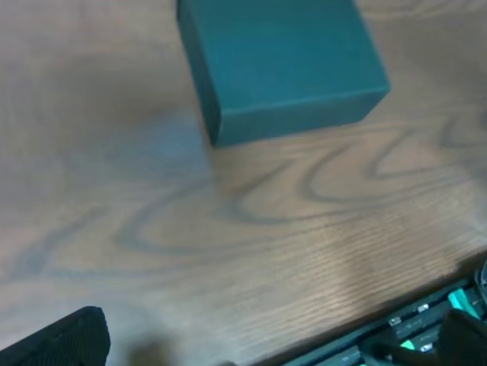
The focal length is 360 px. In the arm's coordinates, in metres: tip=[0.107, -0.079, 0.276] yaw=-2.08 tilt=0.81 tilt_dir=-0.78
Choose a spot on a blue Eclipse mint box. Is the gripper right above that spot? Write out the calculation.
Blue Eclipse mint box: pixel (287, 71)
Going straight down, the gripper lands at: (190, 317)
Gap right in the image ≈ 0.073 m
Gap up in the image ≈ 0.242 m
Image right, in the arm's axes = (cos(yaw), sin(yaw)) = (cos(-2.08), sin(-2.08)) = (-0.487, -0.873)
Image up, in the arm's axes = (-sin(yaw), cos(yaw)) = (0.873, -0.487)
Move = gap right · image right + gap up · image up = 0.073 · (-0.487, -0.873) + 0.242 · (0.873, -0.487) = (0.176, -0.182) m
Goal = tip + move = (0.107, -0.079) + (0.176, -0.182) = (0.283, -0.261) m
Length of the move = √(0.176² + (-0.182)²) = 0.253 m
Lined up (within 0.02 m)? 0.253 ≥ 0.02, so no
